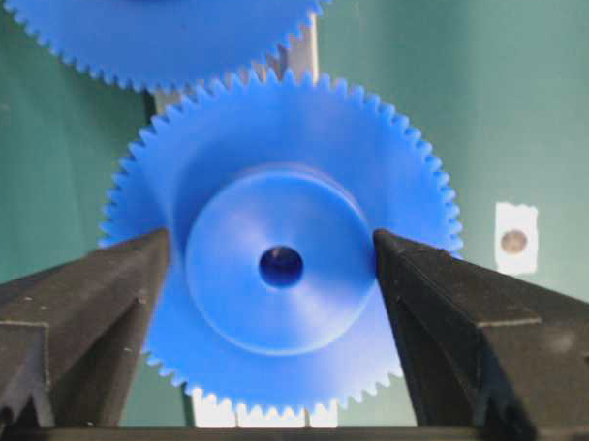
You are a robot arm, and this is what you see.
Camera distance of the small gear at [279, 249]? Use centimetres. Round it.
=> ~16 centimetres
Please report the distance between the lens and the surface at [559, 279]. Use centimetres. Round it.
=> ~26 centimetres
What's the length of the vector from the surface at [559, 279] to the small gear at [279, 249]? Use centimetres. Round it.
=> ~15 centimetres
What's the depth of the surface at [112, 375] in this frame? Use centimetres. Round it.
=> ~13 centimetres
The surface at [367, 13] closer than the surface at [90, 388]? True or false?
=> False
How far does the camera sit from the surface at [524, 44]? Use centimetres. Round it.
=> ~24 centimetres
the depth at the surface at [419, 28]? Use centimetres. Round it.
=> ~25 centimetres
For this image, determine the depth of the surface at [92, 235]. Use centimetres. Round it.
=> ~27 centimetres
